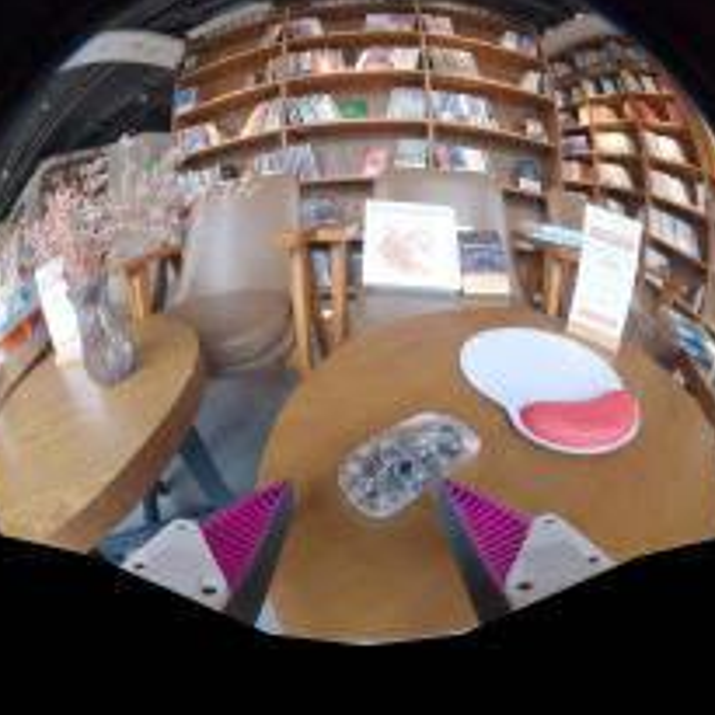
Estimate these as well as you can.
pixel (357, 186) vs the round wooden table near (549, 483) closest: The round wooden table near (549, 483)
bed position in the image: No bed in this image
